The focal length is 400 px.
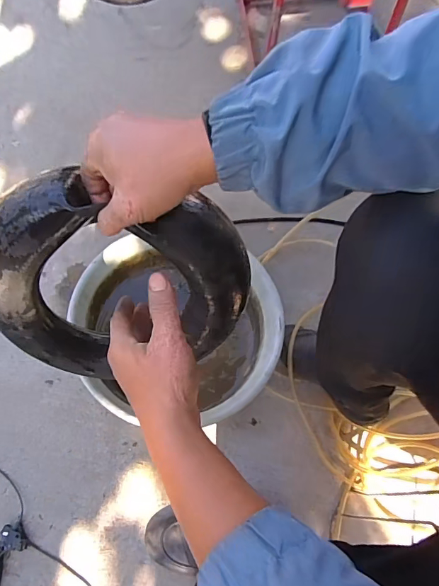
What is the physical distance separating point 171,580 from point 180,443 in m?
0.525

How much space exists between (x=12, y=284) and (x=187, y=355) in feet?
0.795

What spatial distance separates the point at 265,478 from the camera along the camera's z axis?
0.728 m

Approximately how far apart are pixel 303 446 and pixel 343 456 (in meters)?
0.077

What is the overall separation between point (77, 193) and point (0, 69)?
964mm

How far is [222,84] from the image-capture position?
1182 millimetres

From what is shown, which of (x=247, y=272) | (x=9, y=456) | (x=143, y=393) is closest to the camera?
(x=143, y=393)

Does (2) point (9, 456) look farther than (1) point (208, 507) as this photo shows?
Yes

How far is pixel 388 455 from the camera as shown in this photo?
776mm

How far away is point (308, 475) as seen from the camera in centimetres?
73.6

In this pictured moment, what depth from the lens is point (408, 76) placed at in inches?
12.20

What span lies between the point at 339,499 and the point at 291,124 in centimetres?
65.9

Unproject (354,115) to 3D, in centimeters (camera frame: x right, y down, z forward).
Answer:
(8.2, -10.4, 31.9)

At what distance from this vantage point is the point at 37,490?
0.650 meters

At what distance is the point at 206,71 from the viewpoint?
3.910 ft

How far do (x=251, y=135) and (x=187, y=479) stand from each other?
24.4 centimetres

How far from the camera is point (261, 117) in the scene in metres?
0.322

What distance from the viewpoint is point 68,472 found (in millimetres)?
674

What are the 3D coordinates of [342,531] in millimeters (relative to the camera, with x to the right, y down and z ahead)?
(230, 449, 701)

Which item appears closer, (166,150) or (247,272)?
(166,150)

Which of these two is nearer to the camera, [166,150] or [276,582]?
[276,582]

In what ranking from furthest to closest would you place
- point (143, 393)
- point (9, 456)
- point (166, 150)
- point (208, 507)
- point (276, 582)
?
point (9, 456)
point (166, 150)
point (143, 393)
point (208, 507)
point (276, 582)

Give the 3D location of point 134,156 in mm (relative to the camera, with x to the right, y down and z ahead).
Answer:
(-69, -97, 341)
